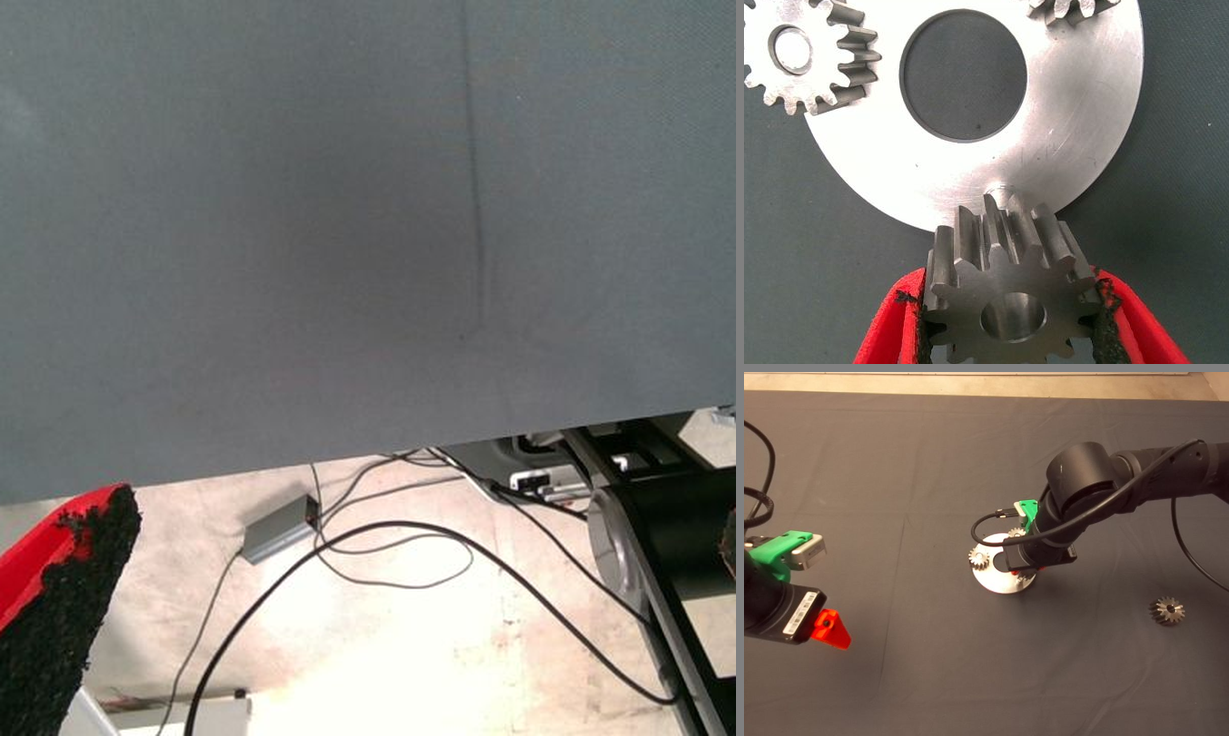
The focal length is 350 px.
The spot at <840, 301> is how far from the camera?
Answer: 18.3 cm
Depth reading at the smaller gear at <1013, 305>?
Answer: 9.0 cm
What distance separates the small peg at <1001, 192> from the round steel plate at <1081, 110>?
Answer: 4.6 cm
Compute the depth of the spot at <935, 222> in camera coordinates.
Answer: 15.8 cm
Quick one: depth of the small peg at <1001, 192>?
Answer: 14.7 cm
